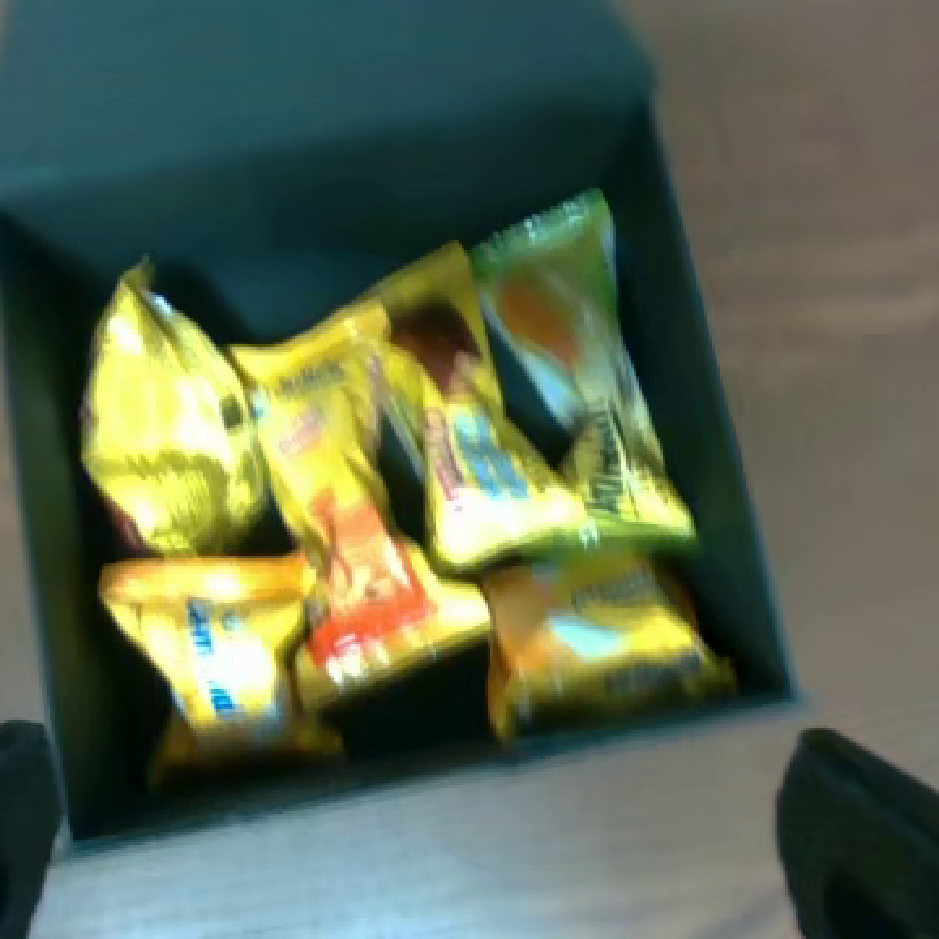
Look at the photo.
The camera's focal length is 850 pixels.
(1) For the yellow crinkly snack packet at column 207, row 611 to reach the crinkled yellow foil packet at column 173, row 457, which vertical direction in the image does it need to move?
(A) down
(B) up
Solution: (B) up
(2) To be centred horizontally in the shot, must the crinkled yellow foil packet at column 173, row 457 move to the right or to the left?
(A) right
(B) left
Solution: (A) right
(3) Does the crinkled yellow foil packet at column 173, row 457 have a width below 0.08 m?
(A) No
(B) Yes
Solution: (B) Yes
